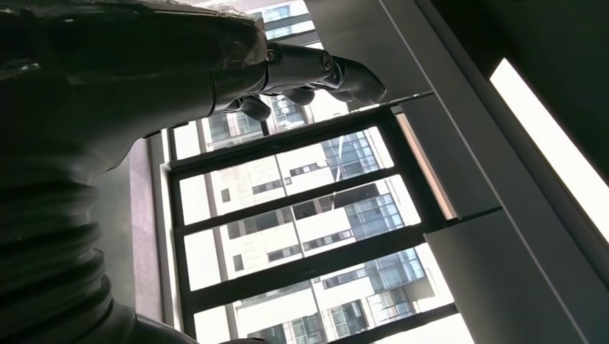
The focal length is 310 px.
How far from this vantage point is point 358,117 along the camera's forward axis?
290.6 centimetres

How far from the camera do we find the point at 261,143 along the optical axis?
2935 millimetres

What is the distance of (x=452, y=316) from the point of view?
2129 mm

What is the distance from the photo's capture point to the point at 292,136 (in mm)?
2937

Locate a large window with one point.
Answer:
(301,214)

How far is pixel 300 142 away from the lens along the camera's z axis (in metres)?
2.930

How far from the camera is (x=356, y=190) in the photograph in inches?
106.87

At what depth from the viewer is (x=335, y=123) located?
2894mm
